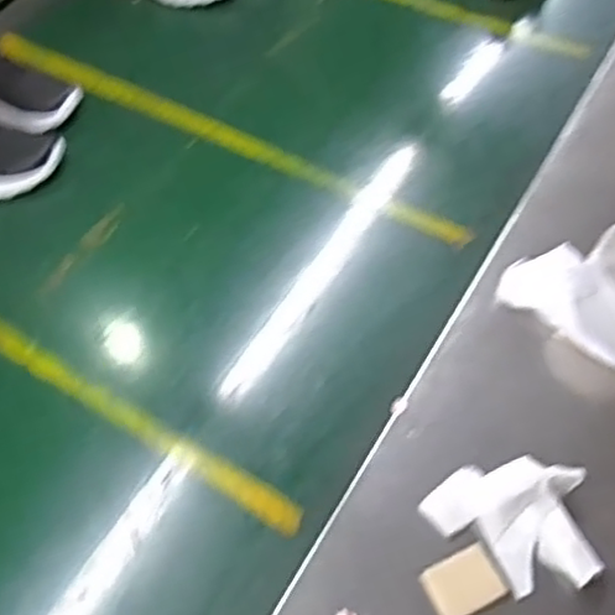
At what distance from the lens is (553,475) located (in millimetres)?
597

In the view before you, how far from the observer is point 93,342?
76.8 cm

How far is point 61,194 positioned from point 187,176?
14.8 cm

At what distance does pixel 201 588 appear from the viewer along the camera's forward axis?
59.4 cm

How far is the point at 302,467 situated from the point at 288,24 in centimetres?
63.9

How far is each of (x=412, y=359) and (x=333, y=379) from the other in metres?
0.08

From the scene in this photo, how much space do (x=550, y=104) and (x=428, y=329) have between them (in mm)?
446

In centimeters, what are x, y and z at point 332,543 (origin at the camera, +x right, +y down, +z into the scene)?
(1.9, 18.7, 59.5)

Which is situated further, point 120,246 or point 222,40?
point 222,40

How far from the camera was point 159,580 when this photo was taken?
593mm

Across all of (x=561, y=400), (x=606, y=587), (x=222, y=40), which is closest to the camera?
(x=606, y=587)

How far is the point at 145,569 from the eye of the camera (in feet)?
1.96

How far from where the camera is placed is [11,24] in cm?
100.5

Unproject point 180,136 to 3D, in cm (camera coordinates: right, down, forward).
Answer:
(-14.7, -19.7, 83.3)

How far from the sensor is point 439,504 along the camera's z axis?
61.2 cm

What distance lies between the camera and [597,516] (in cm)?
61.3

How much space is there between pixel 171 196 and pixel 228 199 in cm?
6.5

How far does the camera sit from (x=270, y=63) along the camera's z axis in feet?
3.30

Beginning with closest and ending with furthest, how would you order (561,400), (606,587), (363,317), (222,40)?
(606,587) < (561,400) < (363,317) < (222,40)

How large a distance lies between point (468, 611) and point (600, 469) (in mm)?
168

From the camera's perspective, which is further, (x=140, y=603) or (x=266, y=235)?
(x=266, y=235)

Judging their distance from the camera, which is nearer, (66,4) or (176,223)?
(176,223)

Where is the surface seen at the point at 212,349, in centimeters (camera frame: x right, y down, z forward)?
(-10.7, 4.7, 82.1)
